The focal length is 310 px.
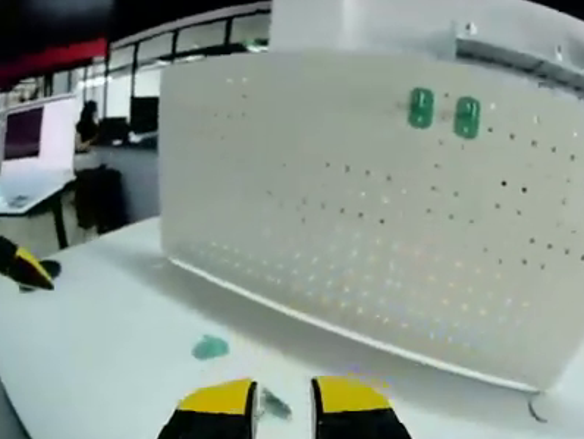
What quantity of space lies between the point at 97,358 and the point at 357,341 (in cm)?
35.4

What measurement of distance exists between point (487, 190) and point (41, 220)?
112.89 inches

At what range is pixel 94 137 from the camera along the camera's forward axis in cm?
261.1

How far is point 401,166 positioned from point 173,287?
0.40m

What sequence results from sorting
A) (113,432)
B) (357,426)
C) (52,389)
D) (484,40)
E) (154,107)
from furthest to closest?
(154,107) > (484,40) > (52,389) > (113,432) > (357,426)

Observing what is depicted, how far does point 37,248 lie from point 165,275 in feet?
7.62

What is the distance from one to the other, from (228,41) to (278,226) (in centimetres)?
408.5

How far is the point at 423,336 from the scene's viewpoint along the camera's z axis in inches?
14.26

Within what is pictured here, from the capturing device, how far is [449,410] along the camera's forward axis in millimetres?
284

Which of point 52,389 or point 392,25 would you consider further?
point 392,25

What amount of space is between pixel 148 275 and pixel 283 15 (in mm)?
2878

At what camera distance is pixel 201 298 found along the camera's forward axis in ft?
1.55

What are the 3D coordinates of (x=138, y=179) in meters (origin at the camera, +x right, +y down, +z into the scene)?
(-1.273, -0.342, 2.359)

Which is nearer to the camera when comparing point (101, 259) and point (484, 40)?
point (101, 259)

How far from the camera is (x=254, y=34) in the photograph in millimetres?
3441

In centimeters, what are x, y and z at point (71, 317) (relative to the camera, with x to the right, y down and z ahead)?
(-33.5, 14.6, 36.8)

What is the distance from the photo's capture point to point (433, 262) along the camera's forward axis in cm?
33.6

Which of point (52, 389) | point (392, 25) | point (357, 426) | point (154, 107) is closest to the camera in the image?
point (357, 426)

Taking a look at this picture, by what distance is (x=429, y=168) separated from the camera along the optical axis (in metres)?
0.31

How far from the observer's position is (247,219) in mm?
453

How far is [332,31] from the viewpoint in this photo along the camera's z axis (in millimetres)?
2377

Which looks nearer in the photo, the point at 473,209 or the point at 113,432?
the point at 113,432

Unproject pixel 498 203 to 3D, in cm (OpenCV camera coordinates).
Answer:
(22.3, -2.0, 28.3)
